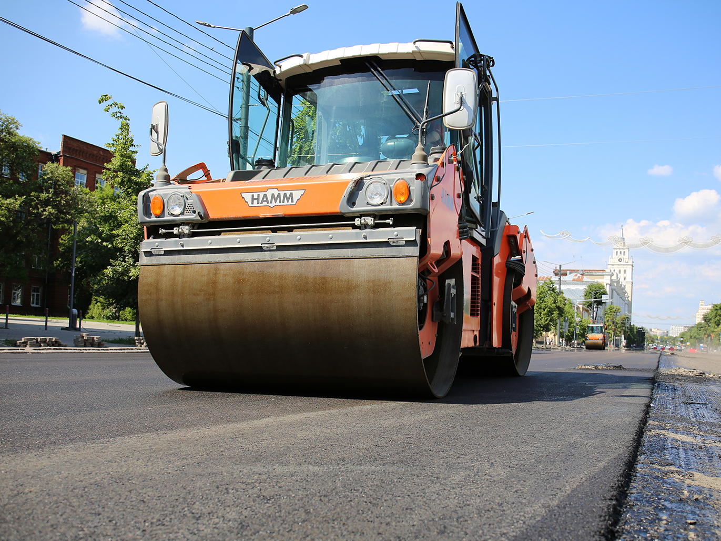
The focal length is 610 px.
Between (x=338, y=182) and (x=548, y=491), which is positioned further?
(x=338, y=182)

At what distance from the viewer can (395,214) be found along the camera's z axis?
4.13m

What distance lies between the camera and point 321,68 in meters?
5.79

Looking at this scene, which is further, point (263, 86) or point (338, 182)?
point (263, 86)

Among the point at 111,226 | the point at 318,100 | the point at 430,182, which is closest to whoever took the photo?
the point at 430,182

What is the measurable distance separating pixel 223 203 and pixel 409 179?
1.38m

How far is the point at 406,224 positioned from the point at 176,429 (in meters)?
1.98

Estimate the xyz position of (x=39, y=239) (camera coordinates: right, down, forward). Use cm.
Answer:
(-1808, -177, 3410)

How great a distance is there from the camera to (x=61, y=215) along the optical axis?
34555 millimetres

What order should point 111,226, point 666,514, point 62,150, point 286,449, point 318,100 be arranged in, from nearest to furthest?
point 666,514 → point 286,449 → point 318,100 → point 111,226 → point 62,150

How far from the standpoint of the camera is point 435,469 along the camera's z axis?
246 cm

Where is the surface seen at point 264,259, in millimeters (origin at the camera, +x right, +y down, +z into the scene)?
(-665, -75, 4226)

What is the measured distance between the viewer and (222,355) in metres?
4.51

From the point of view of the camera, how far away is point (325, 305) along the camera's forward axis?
161 inches

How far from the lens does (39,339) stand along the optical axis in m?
12.8

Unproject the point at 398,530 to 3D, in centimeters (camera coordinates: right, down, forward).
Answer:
(11, 73, 172)

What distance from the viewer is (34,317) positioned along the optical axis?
118ft

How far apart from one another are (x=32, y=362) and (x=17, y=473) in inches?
273

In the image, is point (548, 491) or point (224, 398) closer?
point (548, 491)

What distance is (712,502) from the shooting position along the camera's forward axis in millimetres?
2242

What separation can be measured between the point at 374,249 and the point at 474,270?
2.16m

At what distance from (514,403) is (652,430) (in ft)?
4.03

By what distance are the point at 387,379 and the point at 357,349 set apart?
0.34 meters
